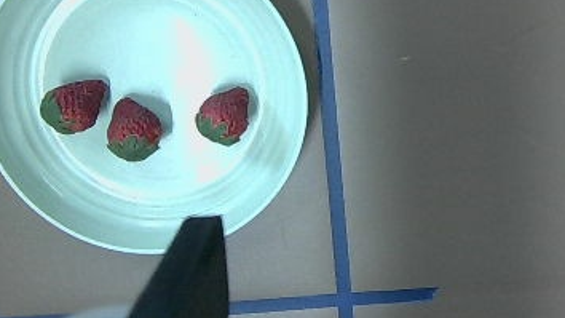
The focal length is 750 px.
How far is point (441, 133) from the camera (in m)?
0.476
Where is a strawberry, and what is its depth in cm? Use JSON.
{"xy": [71, 109], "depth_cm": 43.8}
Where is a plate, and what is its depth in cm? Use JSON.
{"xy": [146, 13], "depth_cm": 45.4}
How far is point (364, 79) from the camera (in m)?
0.468
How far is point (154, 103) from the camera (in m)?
0.466
